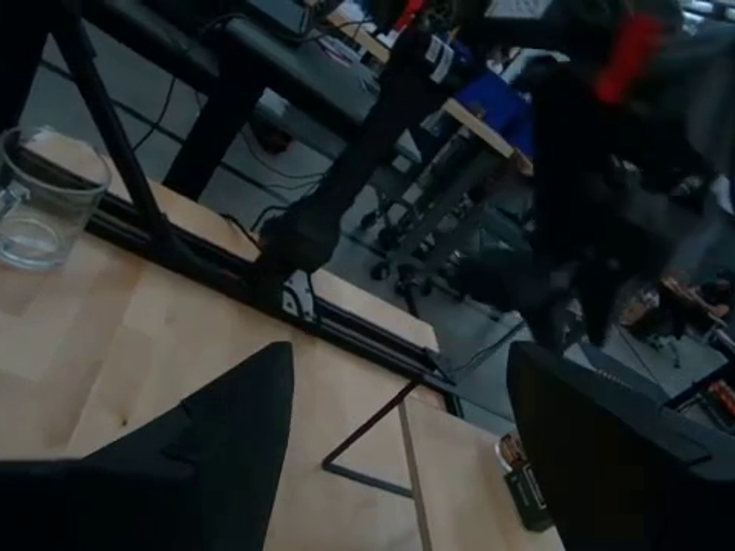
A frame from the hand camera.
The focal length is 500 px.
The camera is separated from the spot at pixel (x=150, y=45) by eighty-eight centimetres.
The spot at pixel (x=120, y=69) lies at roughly two hundred fifty-five centimetres from the camera.
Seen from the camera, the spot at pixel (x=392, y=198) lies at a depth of three hundred nine centimetres.
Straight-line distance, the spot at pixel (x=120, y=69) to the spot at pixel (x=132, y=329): two hundred fifty-two centimetres.
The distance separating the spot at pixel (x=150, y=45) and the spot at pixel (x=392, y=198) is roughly two hundred twenty-seven centimetres.
